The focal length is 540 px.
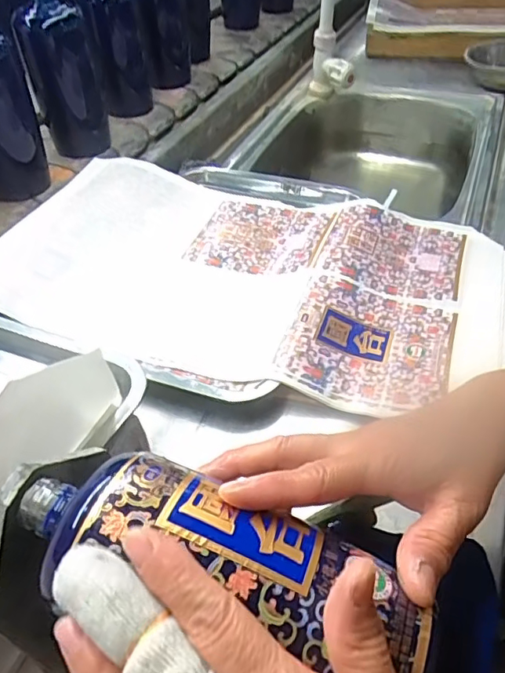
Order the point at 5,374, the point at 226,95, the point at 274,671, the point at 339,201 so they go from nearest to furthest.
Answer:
the point at 274,671
the point at 5,374
the point at 339,201
the point at 226,95

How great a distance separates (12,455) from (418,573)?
0.208m

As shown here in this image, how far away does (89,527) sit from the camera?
0.220 meters

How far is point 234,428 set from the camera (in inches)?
18.08

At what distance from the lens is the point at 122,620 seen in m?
0.189

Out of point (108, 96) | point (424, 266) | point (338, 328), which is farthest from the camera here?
point (108, 96)

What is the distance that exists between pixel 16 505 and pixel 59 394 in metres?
0.083

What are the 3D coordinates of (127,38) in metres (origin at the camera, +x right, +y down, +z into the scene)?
(-0.185, -0.445, 0.831)

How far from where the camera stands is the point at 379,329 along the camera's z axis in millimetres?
487

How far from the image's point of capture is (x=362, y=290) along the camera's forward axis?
51.9 centimetres

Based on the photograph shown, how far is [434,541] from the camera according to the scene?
9.22 inches

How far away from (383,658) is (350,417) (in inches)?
9.83

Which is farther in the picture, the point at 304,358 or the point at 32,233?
the point at 32,233

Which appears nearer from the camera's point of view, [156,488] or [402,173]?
[156,488]

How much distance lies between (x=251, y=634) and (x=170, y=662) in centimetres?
2.8

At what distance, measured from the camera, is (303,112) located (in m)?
0.950

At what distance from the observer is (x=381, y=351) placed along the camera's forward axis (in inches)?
18.41

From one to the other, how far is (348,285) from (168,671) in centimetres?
39.4

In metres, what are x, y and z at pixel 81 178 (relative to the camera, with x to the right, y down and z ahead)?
(-0.204, -0.190, 0.669)

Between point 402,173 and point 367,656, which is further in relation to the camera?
point 402,173

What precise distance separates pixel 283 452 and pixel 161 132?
653mm

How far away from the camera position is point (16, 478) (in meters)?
0.261

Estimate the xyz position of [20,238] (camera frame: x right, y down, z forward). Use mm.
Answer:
(-243, -102, 587)
